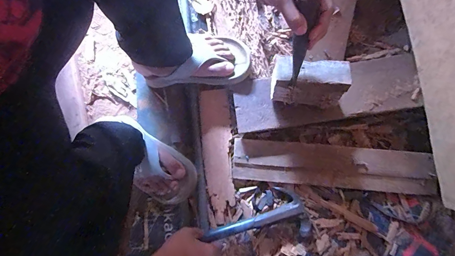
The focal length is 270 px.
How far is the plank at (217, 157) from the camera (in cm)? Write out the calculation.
Edges: (214, 89), (222, 224)
Physical size ≈ 31.6 cm
Apparent size = sqrt((222 - 214)^2 + (224 - 89)^2) = 135 px
Depth = focal length * physical size / apparent size = 270 * 31.6 / 135 = 63.2 cm
